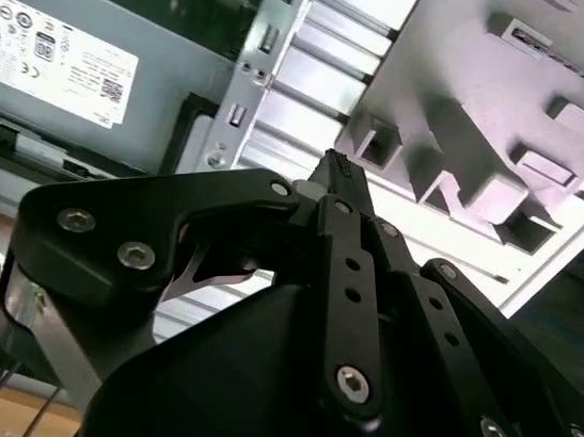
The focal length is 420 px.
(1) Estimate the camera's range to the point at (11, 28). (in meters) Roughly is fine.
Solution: 0.20
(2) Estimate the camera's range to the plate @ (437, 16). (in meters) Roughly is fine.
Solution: 0.31
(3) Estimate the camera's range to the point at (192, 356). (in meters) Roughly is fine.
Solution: 0.07
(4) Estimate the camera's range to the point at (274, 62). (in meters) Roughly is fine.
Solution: 0.18
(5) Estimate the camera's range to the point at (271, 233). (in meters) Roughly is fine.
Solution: 0.11
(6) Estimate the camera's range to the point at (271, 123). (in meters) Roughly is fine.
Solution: 0.37
